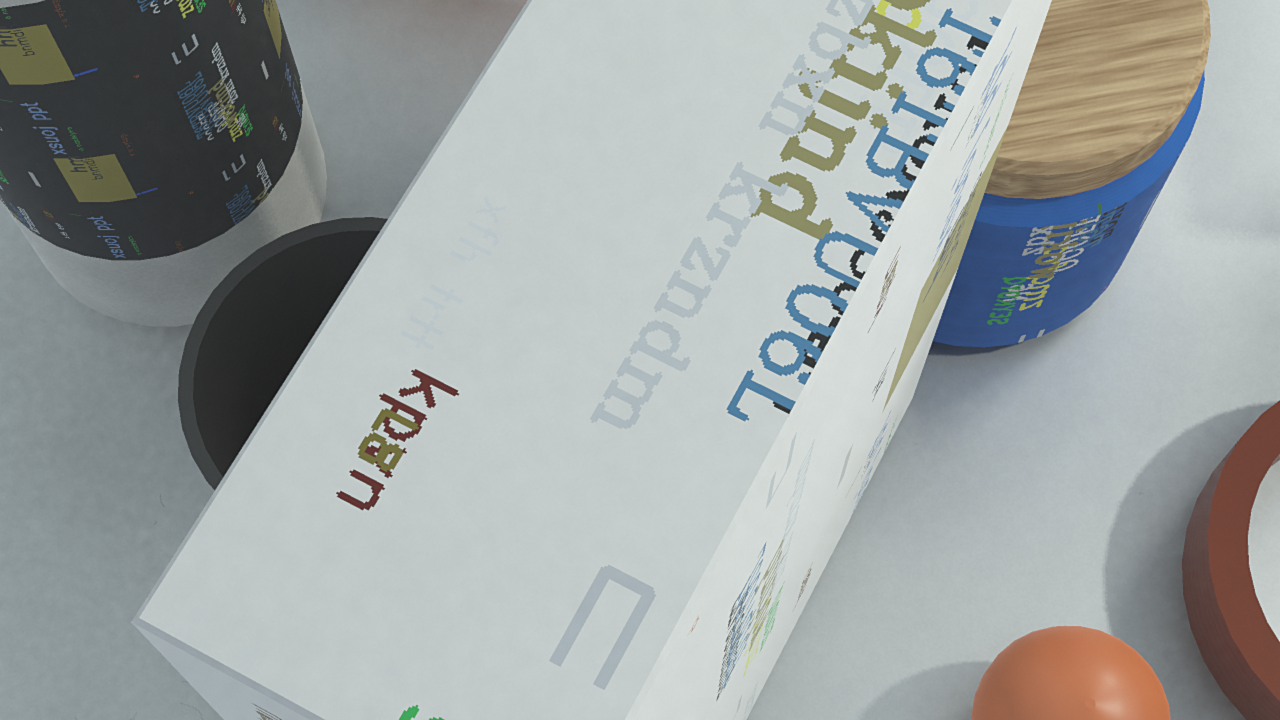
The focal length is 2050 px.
**Question:** Estimate how far the spot at pixel (358, 180) lies from the spot at pixel (709, 654) in the physical scene.
**Answer:** 25.5 cm

**Question:** Is the spot at pixel (1039, 26) farther from the camera than the spot at pixel (1233, 450), or is it the other way around?
**Answer:** The spot at pixel (1233, 450)

**Question:** Need depth of the spot at pixel (550, 456) from the camera.
**Answer:** 25.1 cm

**Question:** Give me the range from the camera to the spot at pixel (362, 248).
**Answer:** 42.3 cm

**Question:** Please report the distance between the lens and the spot at pixel (709, 654).
**Answer:** 29.6 cm

**Question:** Distance of the spot at pixel (1039, 26) relative to the spot at pixel (362, 248)?
**Answer:** 15.7 cm

